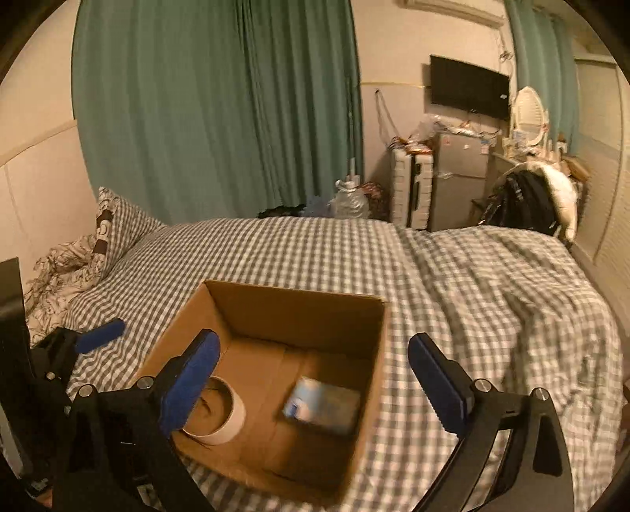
How far away does point (509, 192) sit from the point where this was shot?
a: 1.9 feet b: 2.7 feet

b

Identify whichever of point (464, 111) and point (294, 106) lies farther from the camera.
a: point (464, 111) b: point (294, 106)

b

Would point (418, 118) be farther from the viewpoint than point (167, 399)?
a: Yes b: No

a

